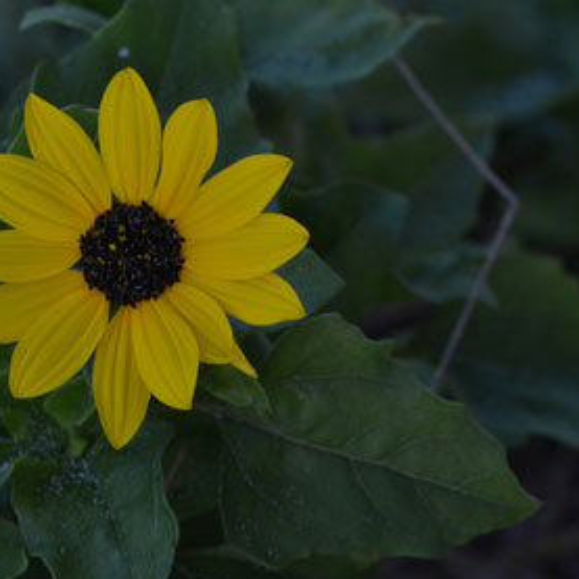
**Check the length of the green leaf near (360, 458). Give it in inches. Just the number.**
2.6

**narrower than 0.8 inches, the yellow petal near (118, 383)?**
Yes.

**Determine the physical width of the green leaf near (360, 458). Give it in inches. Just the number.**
1.7

